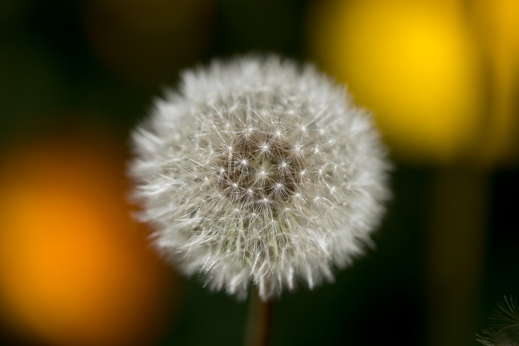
The distance from the camera to the dandelion seed at <259, 175> is 96 millimeters.
Edge to edge, the dandelion seed at <259, 175> spans 44 millimeters.
